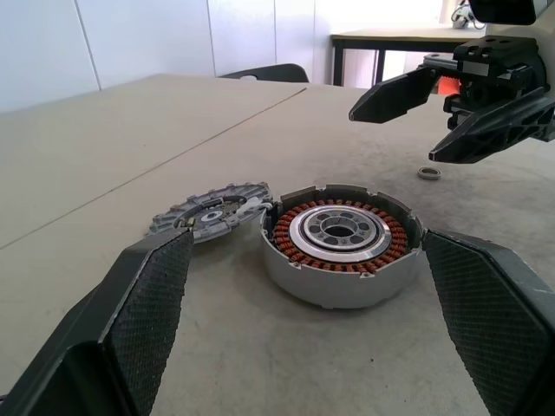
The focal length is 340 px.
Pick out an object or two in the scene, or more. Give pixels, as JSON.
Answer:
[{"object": "small metal ring", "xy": [427, 172]}]

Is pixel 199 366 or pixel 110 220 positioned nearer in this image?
pixel 199 366

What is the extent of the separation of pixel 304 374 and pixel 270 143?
0.970ft

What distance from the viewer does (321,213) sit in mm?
216

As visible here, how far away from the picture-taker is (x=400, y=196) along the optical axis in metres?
0.283

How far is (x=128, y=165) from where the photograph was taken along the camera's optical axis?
36.2 centimetres

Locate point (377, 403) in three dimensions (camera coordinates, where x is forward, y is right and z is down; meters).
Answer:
(0.137, 0.041, 0.078)

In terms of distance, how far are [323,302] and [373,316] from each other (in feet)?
0.091

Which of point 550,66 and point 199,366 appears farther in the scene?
point 550,66

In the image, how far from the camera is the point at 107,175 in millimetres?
342

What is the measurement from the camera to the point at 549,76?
0.647 ft

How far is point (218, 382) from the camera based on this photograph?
5.76 inches

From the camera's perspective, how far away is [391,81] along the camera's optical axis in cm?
24.0

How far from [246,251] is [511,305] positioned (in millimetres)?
173

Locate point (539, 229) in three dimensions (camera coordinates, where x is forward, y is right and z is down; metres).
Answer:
(0.241, 0.189, 0.013)

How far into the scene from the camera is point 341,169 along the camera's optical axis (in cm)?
33.2

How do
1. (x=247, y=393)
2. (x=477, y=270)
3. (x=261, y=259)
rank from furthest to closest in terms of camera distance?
(x=261, y=259) > (x=247, y=393) > (x=477, y=270)

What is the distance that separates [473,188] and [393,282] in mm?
170
